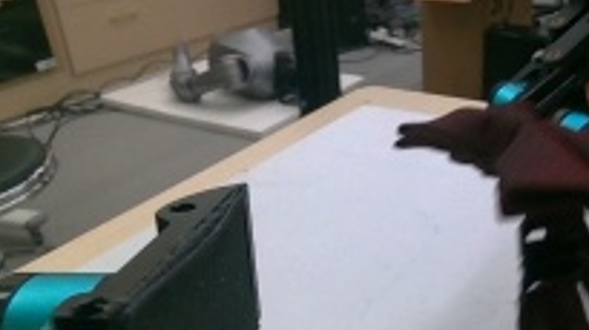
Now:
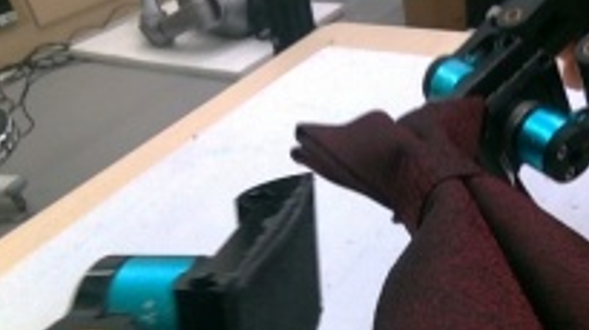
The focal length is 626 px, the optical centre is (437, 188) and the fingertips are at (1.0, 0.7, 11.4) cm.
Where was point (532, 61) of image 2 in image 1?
[567, 82]
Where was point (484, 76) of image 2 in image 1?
[534, 91]
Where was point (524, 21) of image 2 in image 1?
[562, 57]
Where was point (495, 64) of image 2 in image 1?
[542, 84]
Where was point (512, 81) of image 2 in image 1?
[553, 94]
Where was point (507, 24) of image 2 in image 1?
[549, 60]
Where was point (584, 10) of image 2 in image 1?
out of view
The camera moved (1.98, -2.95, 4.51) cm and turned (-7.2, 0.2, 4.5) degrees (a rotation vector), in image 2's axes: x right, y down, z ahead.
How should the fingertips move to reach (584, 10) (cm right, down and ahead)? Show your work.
In image 1: out of view, so can't triangulate
Estimated depth ~ 18.0 cm
Right of the camera = (x - centre x) * depth / focal length = (584 - 437) * 18.0 / 626 = 4.2 cm
Down from the camera = (y - centre y) * depth / focal length = (10 - 188) * 18.0 / 626 = -5.1 cm
From the fingertips = (right, down, depth) - fingertips = (4.2, -5.1, 18.0) - (1.0, 0.7, 11.4) = (3.2, -5.8, 6.6) cm
Between the fingers? no
